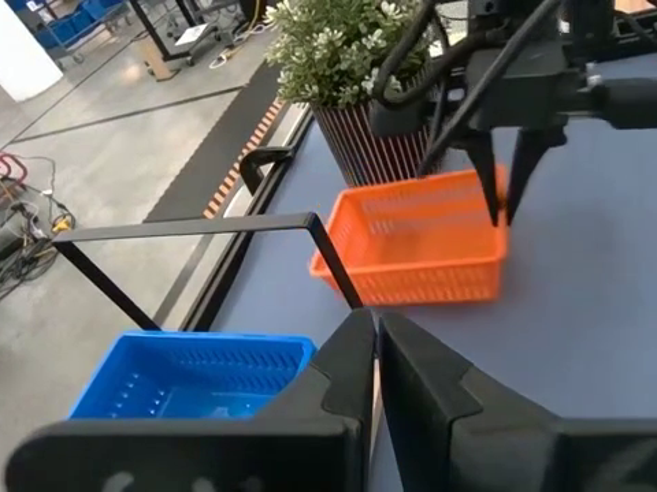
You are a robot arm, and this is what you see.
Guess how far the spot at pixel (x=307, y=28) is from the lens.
about 38.9 cm
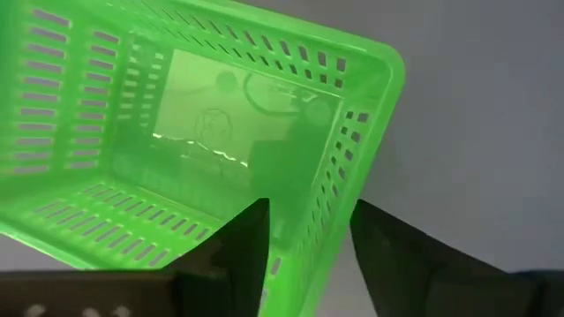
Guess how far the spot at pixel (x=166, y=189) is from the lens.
about 18.3 cm
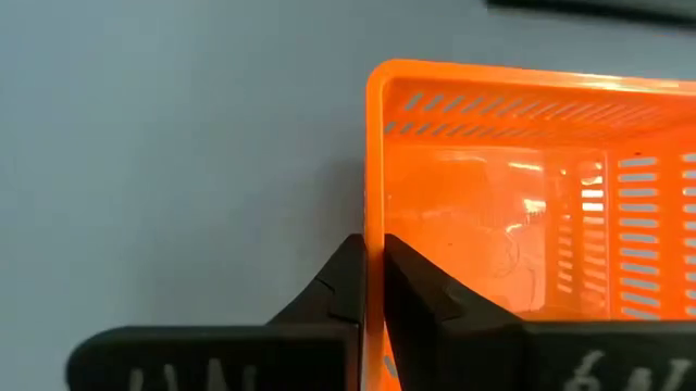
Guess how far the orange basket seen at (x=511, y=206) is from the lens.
about 16.7 cm
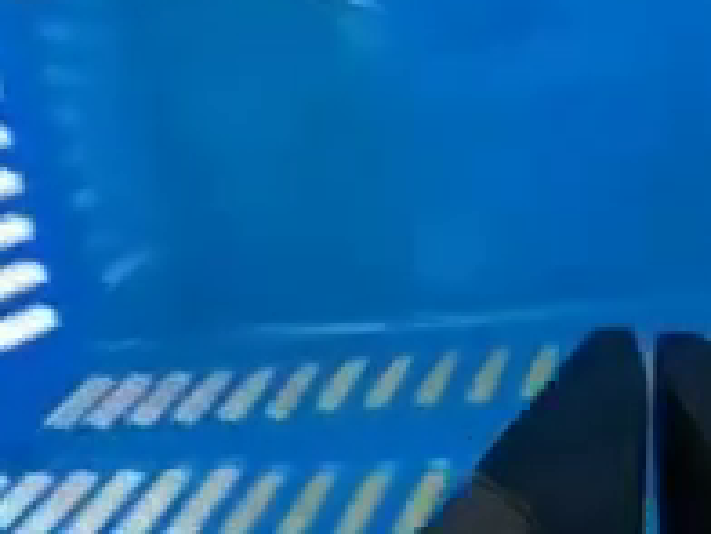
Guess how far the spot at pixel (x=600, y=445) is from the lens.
about 7.9 cm
